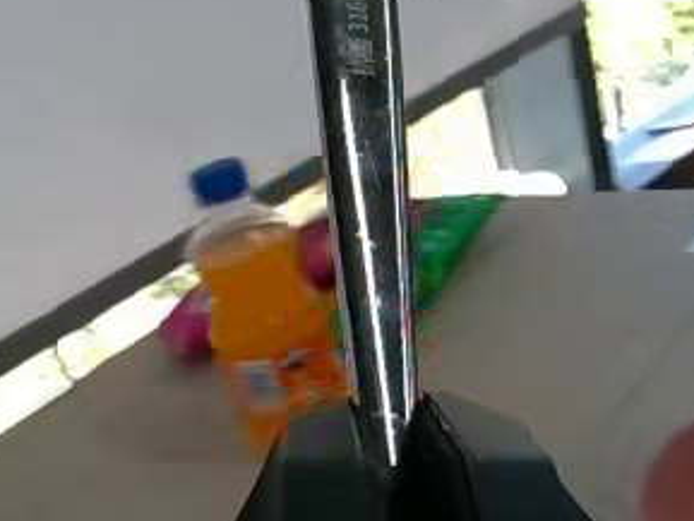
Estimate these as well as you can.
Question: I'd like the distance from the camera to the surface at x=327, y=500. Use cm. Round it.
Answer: 7 cm from the camera.

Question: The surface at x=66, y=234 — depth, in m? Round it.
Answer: About 0.82 m from the camera.

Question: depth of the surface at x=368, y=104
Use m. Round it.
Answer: The surface at x=368, y=104 sits about 0.11 m away.

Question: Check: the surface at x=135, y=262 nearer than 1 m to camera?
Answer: Yes.

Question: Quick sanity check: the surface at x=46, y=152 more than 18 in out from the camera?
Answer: Yes.

